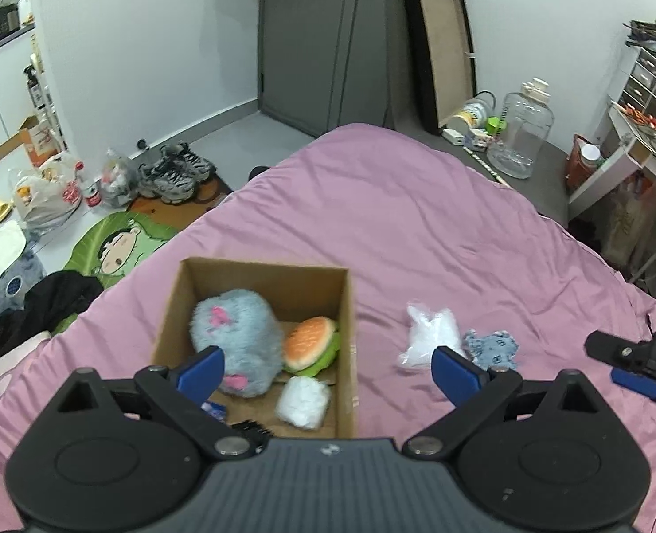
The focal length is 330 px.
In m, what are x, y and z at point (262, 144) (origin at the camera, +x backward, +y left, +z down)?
(-1.357, 0.286, -0.534)

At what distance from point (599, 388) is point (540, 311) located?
0.141 metres

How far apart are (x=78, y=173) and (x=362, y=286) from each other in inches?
43.46

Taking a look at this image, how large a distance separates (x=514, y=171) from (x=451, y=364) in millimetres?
662

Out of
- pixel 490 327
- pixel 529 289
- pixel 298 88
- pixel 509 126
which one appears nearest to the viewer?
pixel 490 327

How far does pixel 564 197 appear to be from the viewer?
0.609 metres

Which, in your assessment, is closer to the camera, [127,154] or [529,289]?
[529,289]

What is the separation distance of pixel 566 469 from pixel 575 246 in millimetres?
557

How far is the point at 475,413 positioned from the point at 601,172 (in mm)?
662

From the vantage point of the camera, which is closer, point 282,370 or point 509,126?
point 282,370

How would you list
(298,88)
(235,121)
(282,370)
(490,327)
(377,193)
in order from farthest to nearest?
1. (235,121)
2. (298,88)
3. (377,193)
4. (490,327)
5. (282,370)

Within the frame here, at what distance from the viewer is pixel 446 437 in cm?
6.2

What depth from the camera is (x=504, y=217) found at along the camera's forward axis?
478 mm

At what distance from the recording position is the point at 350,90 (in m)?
1.163

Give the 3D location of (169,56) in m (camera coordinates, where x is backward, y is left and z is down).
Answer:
(-0.981, 0.612, -0.816)

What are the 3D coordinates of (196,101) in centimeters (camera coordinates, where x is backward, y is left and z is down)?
(-122.7, 57.1, -71.9)

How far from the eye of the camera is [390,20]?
0.524m

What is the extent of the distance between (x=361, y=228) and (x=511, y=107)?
0.457m

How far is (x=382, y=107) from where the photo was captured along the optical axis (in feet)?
3.700

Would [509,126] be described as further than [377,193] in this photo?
Yes

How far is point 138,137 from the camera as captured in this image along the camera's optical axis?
1.100 m

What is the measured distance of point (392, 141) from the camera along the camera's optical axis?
570 mm

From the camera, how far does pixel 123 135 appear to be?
104.0 centimetres
